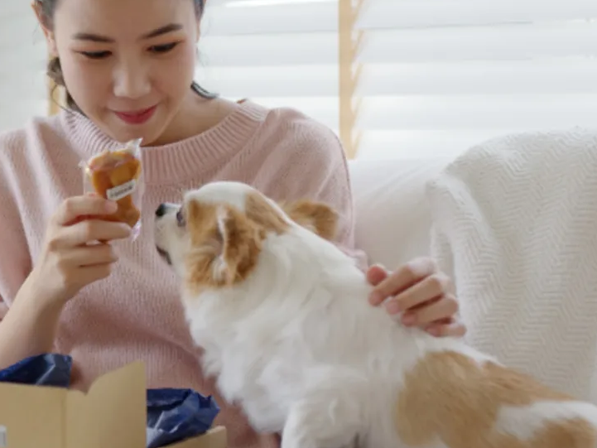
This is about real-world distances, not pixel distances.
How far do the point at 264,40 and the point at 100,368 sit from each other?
1.43 meters

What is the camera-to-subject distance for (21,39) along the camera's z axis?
3294 mm

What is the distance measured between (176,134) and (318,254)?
1.19 ft

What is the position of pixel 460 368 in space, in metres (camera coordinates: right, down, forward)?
(0.17, 0.15, 1.44)

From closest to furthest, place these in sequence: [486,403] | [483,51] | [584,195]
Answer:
[486,403] → [584,195] → [483,51]

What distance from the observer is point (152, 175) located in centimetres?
173

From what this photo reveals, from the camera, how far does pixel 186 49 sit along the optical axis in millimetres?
1629

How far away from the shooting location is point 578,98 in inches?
102

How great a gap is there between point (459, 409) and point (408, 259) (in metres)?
0.39

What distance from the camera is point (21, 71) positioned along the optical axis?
3.31 m

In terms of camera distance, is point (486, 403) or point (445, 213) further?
point (445, 213)

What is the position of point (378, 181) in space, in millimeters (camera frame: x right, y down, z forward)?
(110, -58, 1870)

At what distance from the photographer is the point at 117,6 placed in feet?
5.14

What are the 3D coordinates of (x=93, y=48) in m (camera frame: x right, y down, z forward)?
(-0.24, -0.21, 1.59)

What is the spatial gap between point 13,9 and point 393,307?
211 centimetres

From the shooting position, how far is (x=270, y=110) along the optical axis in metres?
1.80

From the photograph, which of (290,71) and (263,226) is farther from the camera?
(290,71)

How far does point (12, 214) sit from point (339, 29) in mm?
1246

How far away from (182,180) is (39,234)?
0.20 m

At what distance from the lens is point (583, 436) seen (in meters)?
1.38

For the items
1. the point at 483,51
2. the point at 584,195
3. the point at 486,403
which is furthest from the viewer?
the point at 483,51

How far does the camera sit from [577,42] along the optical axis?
2.57 metres

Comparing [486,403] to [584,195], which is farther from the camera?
[584,195]
